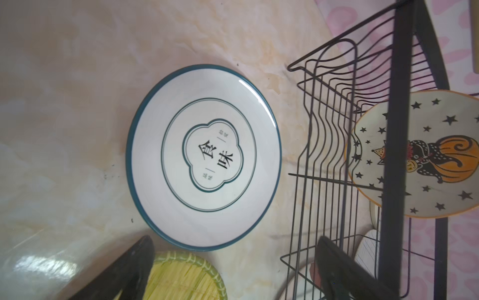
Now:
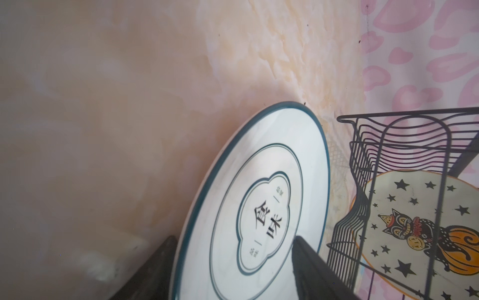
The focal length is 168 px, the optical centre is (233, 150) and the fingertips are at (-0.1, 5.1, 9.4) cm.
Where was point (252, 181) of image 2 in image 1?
[189, 126]
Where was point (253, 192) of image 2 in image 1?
[193, 134]
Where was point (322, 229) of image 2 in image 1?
[280, 162]
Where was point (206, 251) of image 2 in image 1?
[157, 167]
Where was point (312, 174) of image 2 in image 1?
[259, 122]
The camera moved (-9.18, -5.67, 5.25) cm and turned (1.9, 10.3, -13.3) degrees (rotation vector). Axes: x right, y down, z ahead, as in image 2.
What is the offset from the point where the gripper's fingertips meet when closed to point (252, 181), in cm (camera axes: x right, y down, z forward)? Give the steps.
Same point in image 1: (189, 126)
Lens distortion: small
With the camera's turn undone = (189, 126) rotated by (-1.9, -10.3, 13.3) degrees = (162, 117)
Parallax in x = 162 - 252 = -90 px
Pixels from centre = 162 - 233 = -71 px
Depth = (focal length · move right - pixels from centre · move ahead) / parallax = (168 · (-9.18) - (-71) · 5.25) / (-90) = (-1542.24 - (-372.75)) / (-90) = -1169.49 / (-90) = 13.0 cm
Right of the camera = (x - centre x) · depth / focal length = (252 - 233) · 13.0 / 168 = 1.5 cm
Down from the camera = (y - centre y) · depth / focal length = (181 - 150) · 13.0 / 168 = 2.4 cm
Offset = (right, down, depth) - fingertips = (1.5, 2.4, 13.0) - (-0.1, 5.1, 9.4) = (1.6, -2.7, 3.6) cm
Between the fingers? no
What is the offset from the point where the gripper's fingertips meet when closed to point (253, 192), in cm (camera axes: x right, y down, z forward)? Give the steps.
Same point in image 1: (193, 134)
Lens distortion: small
With the camera's turn undone = (193, 134) rotated by (-1.9, -10.3, 13.3) degrees = (164, 126)
Parallax in x = 164 - 253 = -89 px
Pixels from centre = 164 - 233 = -69 px
Depth = (focal length · move right - pixels from centre · move ahead) / parallax = (168 · (-9.18) - (-69) · 5.25) / (-89) = (-1542.24 - (-362.25)) / (-89) = -1179.99 / (-89) = 13.3 cm
Right of the camera ≈ 1.6 cm
Down from the camera ≈ 3.1 cm
Offset = (right, down, depth) - fingertips = (1.6, 3.1, 13.3) - (-0.1, 5.1, 9.4) = (1.7, -2.0, 3.9) cm
Between the fingers? no
